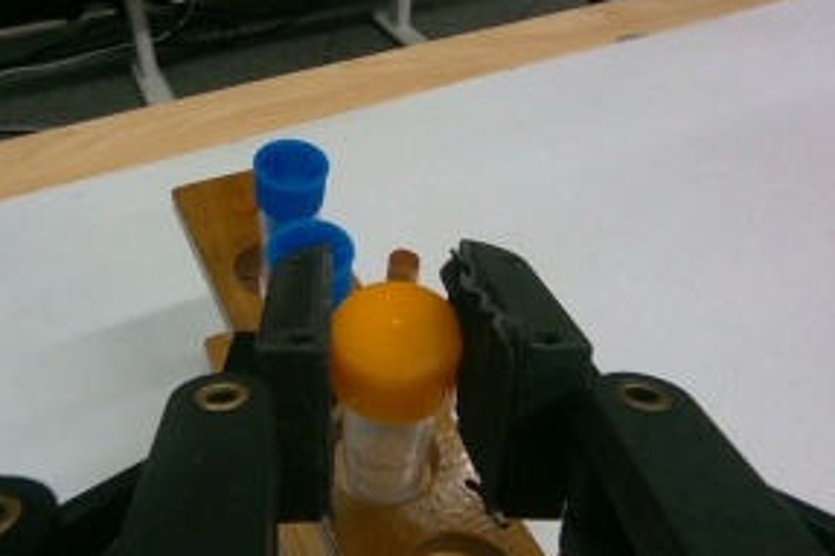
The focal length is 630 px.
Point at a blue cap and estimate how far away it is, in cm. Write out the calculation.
Pixel: (289, 161)
Edge pixels: (290, 141), (290, 219)
Size in the image = 219 − 141 = 78 px
Actual size ≈ 1.6 cm
Distance = focal length × actual size ÷ size in the image = 630 × 1.6 ÷ 78 = 12.9 cm
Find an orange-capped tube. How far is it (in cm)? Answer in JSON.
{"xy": [397, 347], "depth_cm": 8.9}
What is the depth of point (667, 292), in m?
0.281
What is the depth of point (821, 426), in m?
0.232
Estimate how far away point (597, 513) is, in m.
0.069
